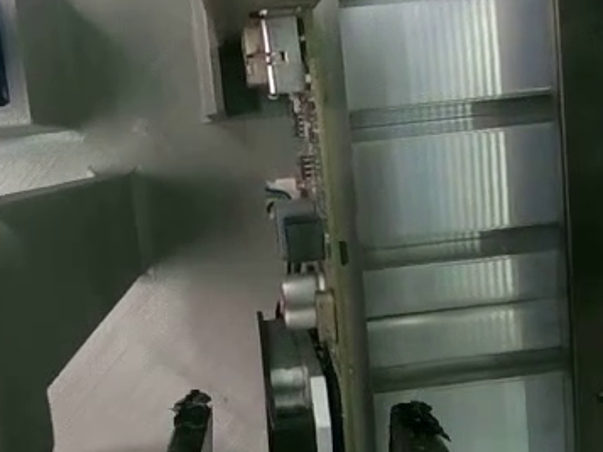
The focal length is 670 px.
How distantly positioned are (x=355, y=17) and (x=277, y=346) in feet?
0.351

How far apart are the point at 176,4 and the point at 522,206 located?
119mm

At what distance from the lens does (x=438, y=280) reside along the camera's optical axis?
20.7cm

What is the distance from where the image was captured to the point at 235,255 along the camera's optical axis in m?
0.195

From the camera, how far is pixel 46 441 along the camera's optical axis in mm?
70

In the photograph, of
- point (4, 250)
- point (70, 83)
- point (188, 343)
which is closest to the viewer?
point (4, 250)

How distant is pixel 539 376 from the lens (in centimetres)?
21.3

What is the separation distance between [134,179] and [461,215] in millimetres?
99

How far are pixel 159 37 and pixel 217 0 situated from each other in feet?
0.330

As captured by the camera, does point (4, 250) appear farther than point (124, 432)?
No

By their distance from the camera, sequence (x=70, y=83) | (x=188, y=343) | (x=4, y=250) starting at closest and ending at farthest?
(x=4, y=250) < (x=70, y=83) < (x=188, y=343)

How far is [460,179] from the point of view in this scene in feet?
0.668

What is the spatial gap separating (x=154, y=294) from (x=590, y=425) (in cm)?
13.5

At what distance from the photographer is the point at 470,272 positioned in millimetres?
208

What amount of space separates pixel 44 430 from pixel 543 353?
0.580ft

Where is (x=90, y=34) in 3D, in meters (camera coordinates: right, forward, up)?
(-0.059, 0.183, 0.054)

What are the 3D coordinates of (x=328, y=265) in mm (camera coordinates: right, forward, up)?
(5, 121, -7)

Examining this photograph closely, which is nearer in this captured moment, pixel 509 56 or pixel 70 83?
pixel 70 83

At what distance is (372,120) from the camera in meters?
0.200

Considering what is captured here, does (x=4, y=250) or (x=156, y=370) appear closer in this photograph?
(x=4, y=250)

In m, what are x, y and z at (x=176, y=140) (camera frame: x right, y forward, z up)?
(-0.036, 0.189, 0.024)

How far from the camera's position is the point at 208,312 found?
0.196 m

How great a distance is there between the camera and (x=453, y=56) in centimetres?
19.9
